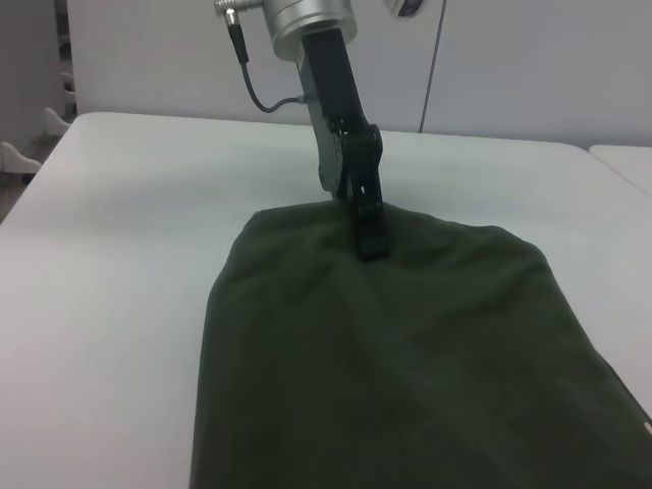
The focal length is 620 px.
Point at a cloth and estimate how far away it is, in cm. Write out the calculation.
Position in the image: (435, 366)
Endpoints: (203, 345), (591, 345)
Span in the image = 591 − 203 = 388 px
Physical span ≈ 23.6 cm
Depth = focal length × physical span ÷ span in the image = 620 × 23.6 ÷ 388 = 37.7 cm
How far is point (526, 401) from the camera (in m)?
0.333
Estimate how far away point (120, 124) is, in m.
0.693
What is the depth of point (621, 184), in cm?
69.0
